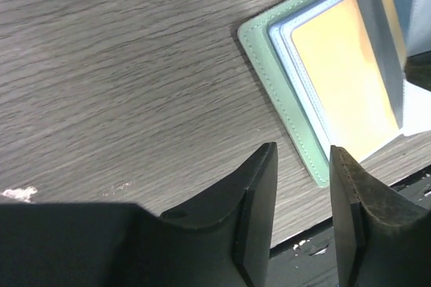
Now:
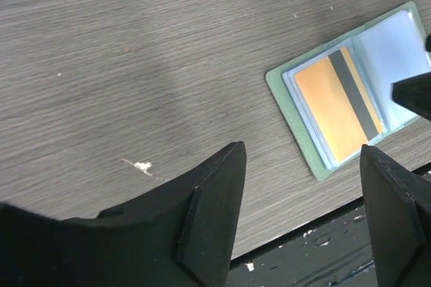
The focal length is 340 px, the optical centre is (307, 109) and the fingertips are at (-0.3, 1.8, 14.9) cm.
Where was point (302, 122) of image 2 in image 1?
[299, 104]
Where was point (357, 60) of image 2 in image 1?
[400, 3]
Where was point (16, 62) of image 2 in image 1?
out of view
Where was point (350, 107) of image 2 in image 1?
[380, 82]
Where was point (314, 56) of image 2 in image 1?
out of view
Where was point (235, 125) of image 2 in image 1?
[187, 117]
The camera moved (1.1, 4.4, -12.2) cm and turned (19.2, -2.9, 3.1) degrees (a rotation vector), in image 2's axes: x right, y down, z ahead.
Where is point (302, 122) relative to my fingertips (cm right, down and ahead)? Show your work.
In image 1: (299, 104)
Lens distortion: small
With the camera's turn undone = (299, 104) rotated by (-19.2, 2.9, -3.1) degrees = (319, 222)
Parallax in y = 222 - 122 = 100 px
Pixels from centre = 222 - 109 = 113 px
Depth = (focal length · move down - pixels from centre · move ahead) / parallax = (340 · 4.4 - 113 · (-12.2)) / 100 = (1496 - (-1378.6)) / 100 = 2874.6 / 100 = 28.7 cm
Right of the camera = (x - centre x) · depth / focal length = (302 - 307) · 28.7 / 340 = -0.4 cm
Down from the camera = (y - centre y) · depth / focal length = (122 - 109) · 28.7 / 340 = 1.1 cm
From the fingertips = (right, down, depth) - fingertips = (-0.4, 1.1, 28.7) - (-0.3, 1.8, 14.9) = (-0.1, -0.7, 13.8) cm
Between the fingers? no
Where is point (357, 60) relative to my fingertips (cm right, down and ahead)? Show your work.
In image 1: (400, 3)
Lens distortion: small
With the camera's turn undone = (400, 3) rotated by (-19.2, 2.9, -3.1) degrees = (411, 114)
Parallax in x = 411 - 357 = 54 px
Pixels from centre = 411 - 307 = 104 px
Depth = (focal length · move right - pixels from centre · move ahead) / parallax = (340 · 1.1 - 104 · (-12.2)) / 54 = (374 - (-1268.8)) / 54 = 1642.8 / 54 = 30.4 cm
Right of the camera = (x - centre x) · depth / focal length = (357 - 307) · 30.4 / 340 = 4.5 cm
Down from the camera = (y - centre y) · depth / focal length = (60 - 109) · 30.4 / 340 = -4.4 cm
From the fingertips = (right, down, depth) - fingertips = (4.5, -4.4, 30.4) - (-0.3, 1.8, 14.9) = (4.8, -6.2, 15.5) cm
Between the fingers? no
